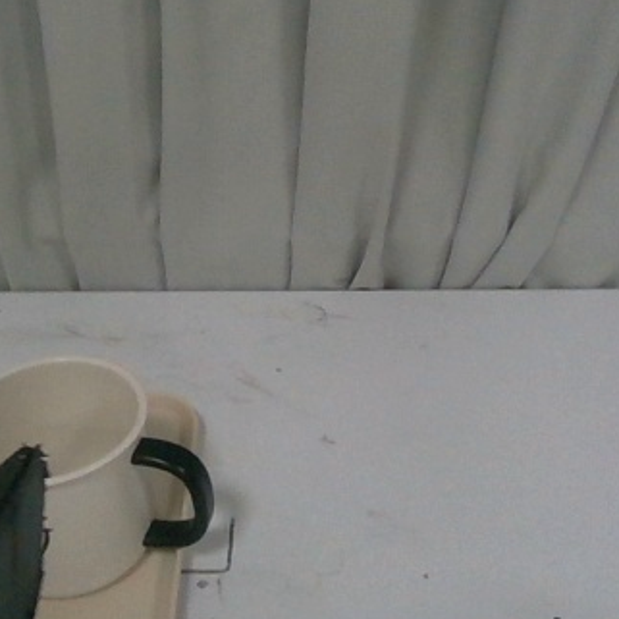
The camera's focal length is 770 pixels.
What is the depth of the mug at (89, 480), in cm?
40.1
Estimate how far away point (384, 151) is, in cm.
53.3
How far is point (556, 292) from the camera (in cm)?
62.5
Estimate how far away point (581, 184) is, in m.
0.555
